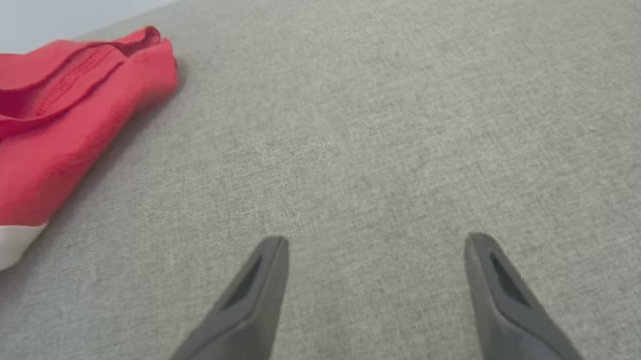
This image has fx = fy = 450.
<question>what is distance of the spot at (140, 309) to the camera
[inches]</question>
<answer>6.6 inches</answer>
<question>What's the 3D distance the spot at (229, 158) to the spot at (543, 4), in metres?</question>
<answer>0.178 metres</answer>
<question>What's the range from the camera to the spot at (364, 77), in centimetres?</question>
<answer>22.1 centimetres</answer>
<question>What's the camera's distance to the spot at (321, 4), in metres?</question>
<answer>0.295 metres</answer>
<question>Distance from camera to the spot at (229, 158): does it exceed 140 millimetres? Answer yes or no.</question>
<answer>yes</answer>
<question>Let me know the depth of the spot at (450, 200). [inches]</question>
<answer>6.3 inches</answer>
